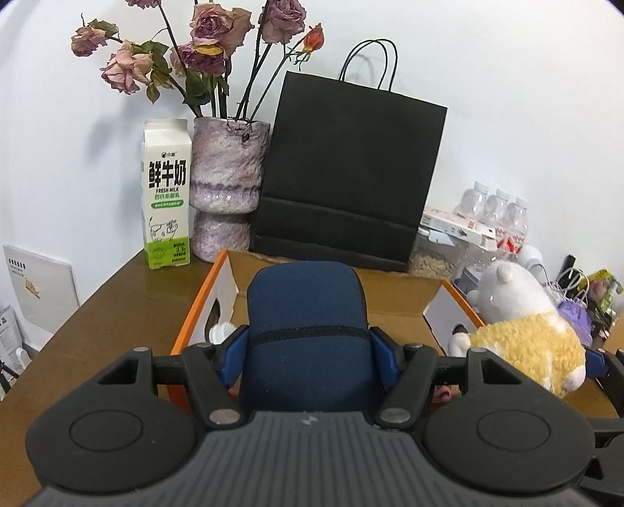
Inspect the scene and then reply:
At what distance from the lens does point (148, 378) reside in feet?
0.24

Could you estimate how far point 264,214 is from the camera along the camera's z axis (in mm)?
447

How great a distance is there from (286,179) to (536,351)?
388 millimetres

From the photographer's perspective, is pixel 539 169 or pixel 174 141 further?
pixel 539 169

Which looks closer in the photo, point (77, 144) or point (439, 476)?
point (439, 476)

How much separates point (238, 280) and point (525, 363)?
352mm

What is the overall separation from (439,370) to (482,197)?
53.4 centimetres

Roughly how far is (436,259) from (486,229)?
10.8 cm

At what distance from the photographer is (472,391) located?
0.210 feet

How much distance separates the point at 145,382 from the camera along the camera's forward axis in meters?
0.07

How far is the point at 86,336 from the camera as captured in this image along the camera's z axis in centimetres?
26.0

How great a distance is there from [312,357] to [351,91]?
38.7 cm

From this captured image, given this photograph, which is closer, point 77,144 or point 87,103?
point 87,103

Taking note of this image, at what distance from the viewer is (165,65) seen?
0.33 m

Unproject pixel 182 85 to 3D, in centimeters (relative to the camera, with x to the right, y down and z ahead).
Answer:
(-19.0, -26.0, 34.5)

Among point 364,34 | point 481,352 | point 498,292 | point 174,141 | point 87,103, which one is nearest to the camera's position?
point 481,352

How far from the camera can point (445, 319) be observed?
38.0 centimetres

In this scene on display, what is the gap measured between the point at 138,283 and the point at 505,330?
44.2 cm

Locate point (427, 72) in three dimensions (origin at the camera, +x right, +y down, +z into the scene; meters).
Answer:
(0.221, -0.354, 0.432)

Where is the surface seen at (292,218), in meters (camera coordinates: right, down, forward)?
(-0.028, -0.065, 0.448)

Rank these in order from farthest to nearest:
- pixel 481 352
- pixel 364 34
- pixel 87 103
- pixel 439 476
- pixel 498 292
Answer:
pixel 87 103 > pixel 364 34 > pixel 498 292 > pixel 481 352 > pixel 439 476

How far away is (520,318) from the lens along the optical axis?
0.489 ft

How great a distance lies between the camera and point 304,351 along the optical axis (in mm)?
125
